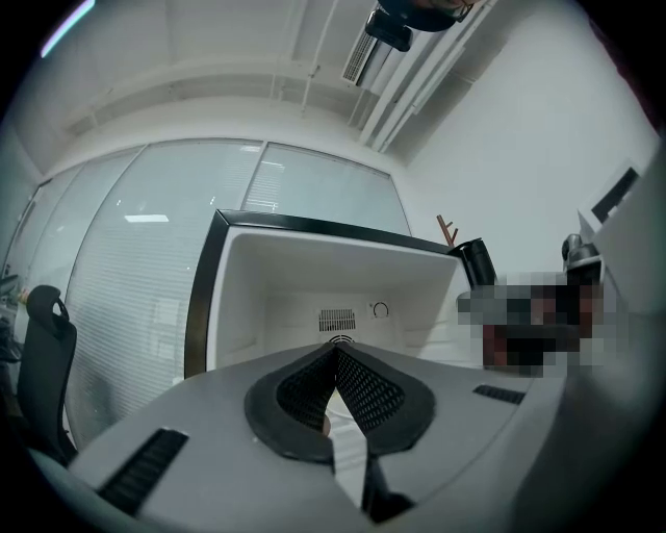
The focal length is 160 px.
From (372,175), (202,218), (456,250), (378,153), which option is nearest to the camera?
(456,250)

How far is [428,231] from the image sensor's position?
1.07 m

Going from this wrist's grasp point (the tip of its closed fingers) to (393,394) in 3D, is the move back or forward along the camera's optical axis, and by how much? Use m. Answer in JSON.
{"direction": "back", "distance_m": 0.053}

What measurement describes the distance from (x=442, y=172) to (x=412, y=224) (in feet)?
1.80

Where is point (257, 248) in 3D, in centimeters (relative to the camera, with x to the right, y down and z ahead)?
(-8.5, -2.0, 16.5)

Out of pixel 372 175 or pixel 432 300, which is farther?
pixel 372 175

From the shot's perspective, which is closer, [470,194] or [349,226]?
[349,226]

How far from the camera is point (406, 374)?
6.4 cm

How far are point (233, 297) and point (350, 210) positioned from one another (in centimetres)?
87.2

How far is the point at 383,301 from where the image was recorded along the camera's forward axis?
39.9 cm

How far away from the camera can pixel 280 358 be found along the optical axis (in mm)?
84

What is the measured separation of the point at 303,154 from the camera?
39.40 inches

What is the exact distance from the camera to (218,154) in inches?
30.42

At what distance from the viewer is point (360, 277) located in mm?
279

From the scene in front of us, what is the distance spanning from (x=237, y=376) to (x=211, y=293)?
0.09 metres

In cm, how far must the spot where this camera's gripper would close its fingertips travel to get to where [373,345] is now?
28.5

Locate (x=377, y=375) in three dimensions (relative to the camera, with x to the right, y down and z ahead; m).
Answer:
(0.022, 0.055, 0.067)

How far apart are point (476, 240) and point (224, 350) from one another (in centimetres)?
40.4

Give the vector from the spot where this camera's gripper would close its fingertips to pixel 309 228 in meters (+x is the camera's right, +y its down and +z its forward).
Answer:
(-0.035, -0.095, 0.059)

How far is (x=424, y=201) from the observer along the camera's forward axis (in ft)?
3.94

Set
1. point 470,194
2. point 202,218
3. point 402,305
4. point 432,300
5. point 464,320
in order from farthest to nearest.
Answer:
point 470,194 → point 202,218 → point 402,305 → point 432,300 → point 464,320

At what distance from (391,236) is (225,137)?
1.40m

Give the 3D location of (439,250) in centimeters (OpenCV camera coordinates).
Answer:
(18.0, -2.7, 23.7)

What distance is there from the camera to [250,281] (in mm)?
202

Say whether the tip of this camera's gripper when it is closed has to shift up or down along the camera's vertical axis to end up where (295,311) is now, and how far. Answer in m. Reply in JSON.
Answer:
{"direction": "down", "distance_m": 0.046}

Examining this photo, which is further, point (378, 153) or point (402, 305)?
point (378, 153)

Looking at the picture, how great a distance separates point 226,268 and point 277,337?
22.1 centimetres
